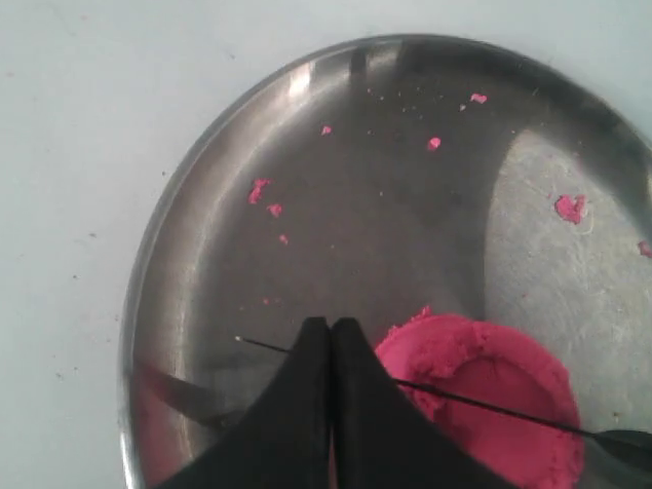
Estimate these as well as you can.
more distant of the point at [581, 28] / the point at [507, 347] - The point at [581, 28].
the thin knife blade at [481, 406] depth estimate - 16.2 cm.
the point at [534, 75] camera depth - 24.9 cm.
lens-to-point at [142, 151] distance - 19.1 cm.
